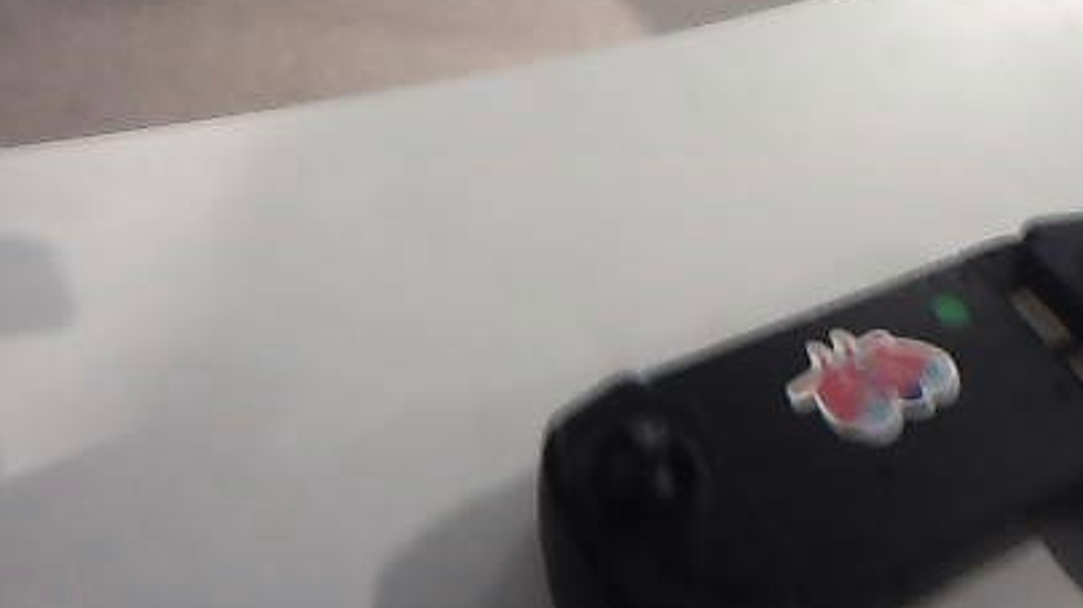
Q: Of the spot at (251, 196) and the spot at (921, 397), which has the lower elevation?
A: spot at (251, 196)
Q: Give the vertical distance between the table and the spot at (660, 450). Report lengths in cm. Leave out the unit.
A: 4.1
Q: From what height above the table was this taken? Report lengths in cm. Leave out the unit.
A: 29.5
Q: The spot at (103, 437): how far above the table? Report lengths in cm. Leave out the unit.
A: 0.0
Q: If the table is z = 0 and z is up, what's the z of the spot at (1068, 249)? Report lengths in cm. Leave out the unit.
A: 3.6
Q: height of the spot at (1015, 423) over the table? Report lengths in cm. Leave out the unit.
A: 2.8
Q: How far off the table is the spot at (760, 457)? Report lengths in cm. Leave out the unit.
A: 3.3
